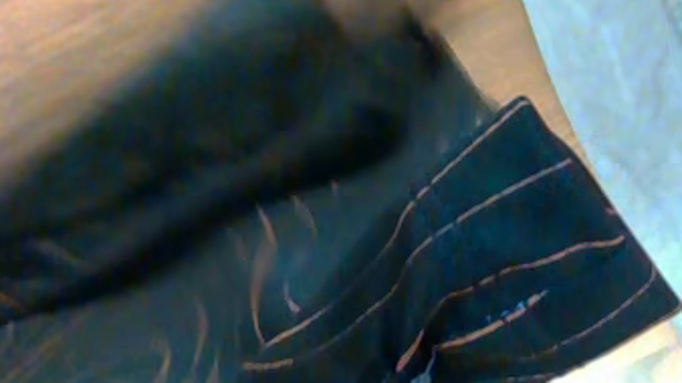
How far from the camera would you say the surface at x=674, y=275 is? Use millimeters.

Approximately 271 millimeters.

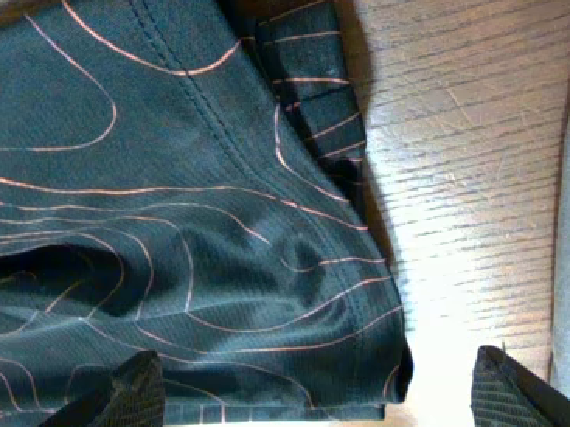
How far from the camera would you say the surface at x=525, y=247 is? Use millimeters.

Approximately 165 millimeters.

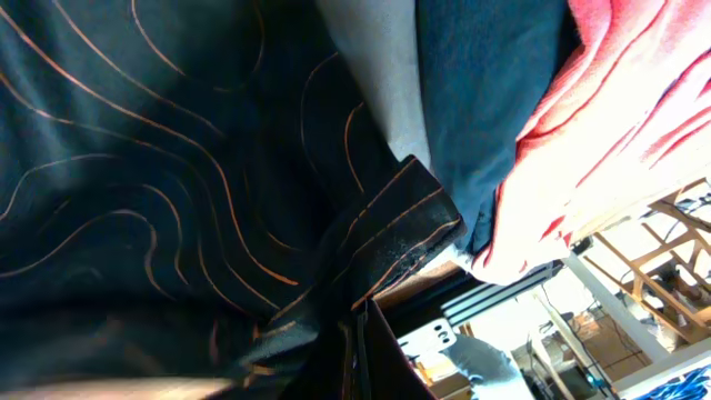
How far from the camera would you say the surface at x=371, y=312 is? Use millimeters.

Approximately 86 millimeters.

